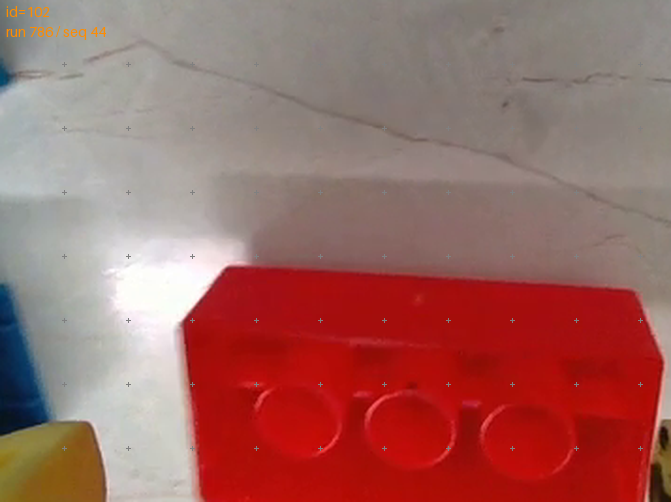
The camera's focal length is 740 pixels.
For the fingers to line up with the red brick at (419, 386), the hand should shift 6mm right.
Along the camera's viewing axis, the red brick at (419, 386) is 99mm out.
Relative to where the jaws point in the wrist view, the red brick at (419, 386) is 4mm up.
